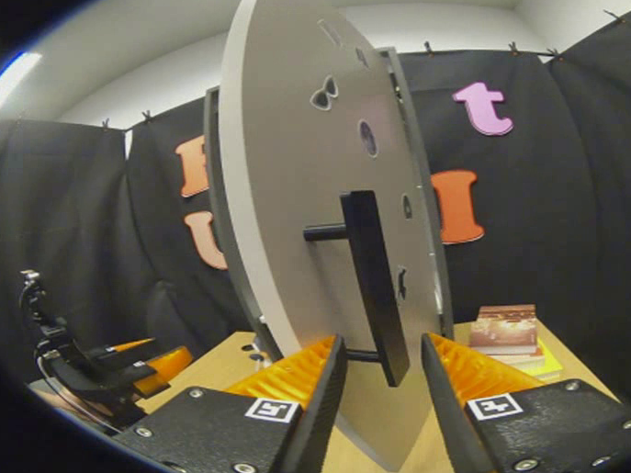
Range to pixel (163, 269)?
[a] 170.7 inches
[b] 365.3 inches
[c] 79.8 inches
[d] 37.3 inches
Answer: d
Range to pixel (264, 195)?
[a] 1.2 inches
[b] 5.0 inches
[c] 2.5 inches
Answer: b
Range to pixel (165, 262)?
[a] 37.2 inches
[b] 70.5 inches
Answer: a
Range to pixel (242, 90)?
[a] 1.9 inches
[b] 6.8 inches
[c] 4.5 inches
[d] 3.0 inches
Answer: c
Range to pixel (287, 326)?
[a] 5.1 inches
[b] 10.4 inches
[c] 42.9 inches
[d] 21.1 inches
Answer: a
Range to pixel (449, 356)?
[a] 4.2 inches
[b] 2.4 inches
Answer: a
